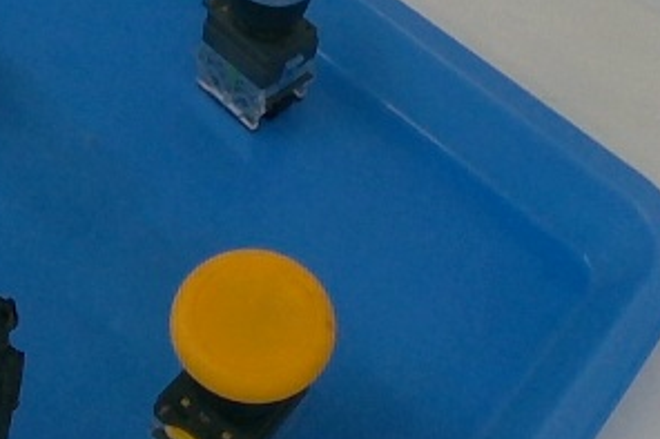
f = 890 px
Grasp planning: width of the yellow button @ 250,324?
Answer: That'd be about 3.8 centimeters.
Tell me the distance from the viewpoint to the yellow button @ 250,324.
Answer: 20.5 centimeters or so.
